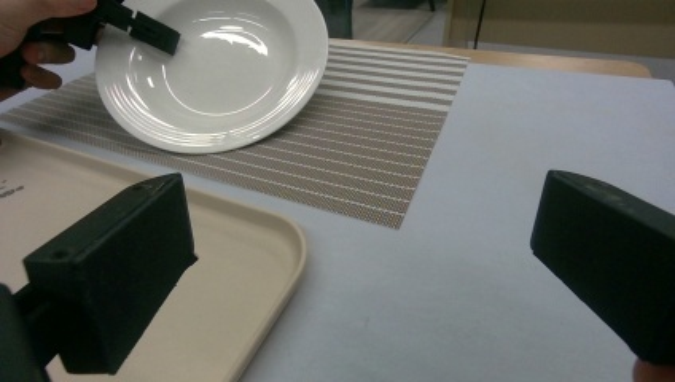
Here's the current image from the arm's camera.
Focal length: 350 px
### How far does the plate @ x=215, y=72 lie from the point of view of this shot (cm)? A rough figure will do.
Approximately 32 centimetres

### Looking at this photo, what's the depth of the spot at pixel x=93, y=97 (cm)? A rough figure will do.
Approximately 39 centimetres

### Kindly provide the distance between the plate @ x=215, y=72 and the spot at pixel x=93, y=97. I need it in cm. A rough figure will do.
Approximately 18 centimetres

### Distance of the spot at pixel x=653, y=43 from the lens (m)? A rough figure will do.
Approximately 1.21 metres

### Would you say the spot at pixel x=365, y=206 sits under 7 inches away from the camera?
No

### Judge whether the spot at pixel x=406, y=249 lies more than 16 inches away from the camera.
No

